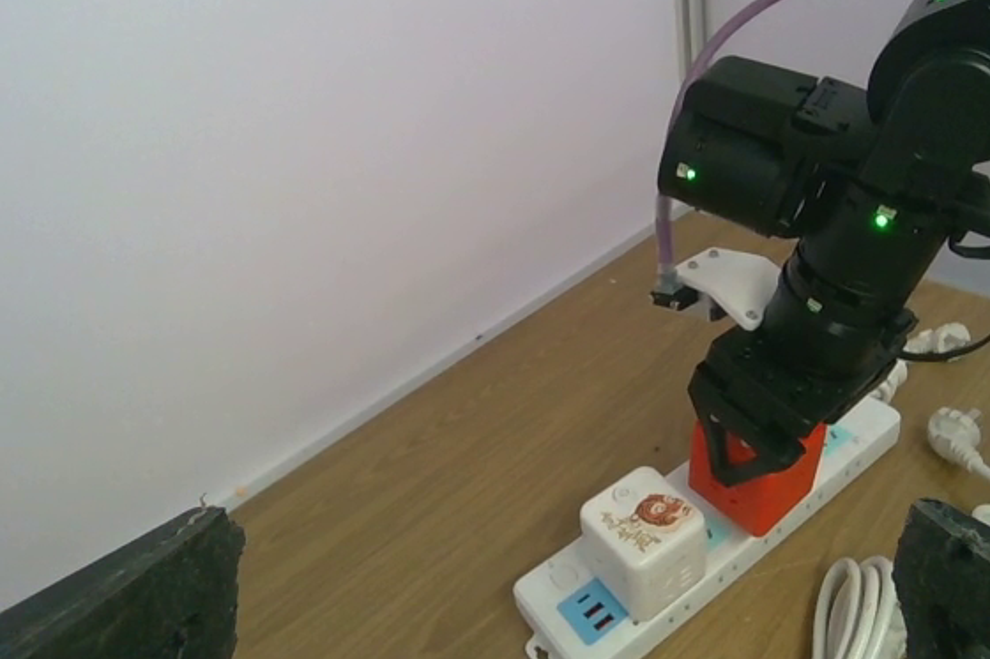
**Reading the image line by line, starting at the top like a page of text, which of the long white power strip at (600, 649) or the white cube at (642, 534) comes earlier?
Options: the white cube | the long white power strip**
the white cube

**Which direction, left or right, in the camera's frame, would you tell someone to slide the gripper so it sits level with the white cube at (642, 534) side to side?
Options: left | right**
right

